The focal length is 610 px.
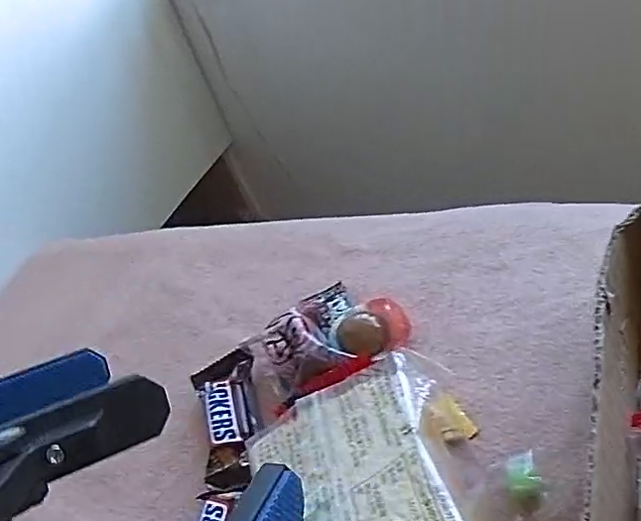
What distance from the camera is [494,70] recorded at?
0.699m

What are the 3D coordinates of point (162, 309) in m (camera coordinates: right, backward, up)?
(-0.116, -0.433, -0.033)

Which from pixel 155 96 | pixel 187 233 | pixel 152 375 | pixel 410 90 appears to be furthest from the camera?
pixel 155 96

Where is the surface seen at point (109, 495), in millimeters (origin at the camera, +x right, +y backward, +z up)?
(-126, -317, -127)

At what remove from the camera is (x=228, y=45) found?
2.731 feet

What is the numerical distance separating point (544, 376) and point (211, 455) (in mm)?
168

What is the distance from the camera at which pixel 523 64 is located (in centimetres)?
67.8

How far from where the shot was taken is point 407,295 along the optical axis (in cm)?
34.3

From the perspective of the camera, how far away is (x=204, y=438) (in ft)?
1.061

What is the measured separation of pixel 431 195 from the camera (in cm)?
86.1

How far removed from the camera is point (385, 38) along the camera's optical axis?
73.1 centimetres

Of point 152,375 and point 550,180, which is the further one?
point 550,180

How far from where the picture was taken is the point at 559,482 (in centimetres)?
22.0

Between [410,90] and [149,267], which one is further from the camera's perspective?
[410,90]

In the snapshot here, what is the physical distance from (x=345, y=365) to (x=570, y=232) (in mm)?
148

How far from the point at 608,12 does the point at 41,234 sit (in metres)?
0.691

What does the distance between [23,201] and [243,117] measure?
1.211 ft

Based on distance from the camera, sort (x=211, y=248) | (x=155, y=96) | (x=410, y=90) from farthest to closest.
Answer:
1. (x=155, y=96)
2. (x=410, y=90)
3. (x=211, y=248)

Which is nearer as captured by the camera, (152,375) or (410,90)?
(152,375)

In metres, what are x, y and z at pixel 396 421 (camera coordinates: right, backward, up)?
(0.027, -0.218, -0.059)

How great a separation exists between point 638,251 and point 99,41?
0.715m

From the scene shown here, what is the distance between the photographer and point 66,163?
0.705m

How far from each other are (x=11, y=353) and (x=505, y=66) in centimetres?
61.3
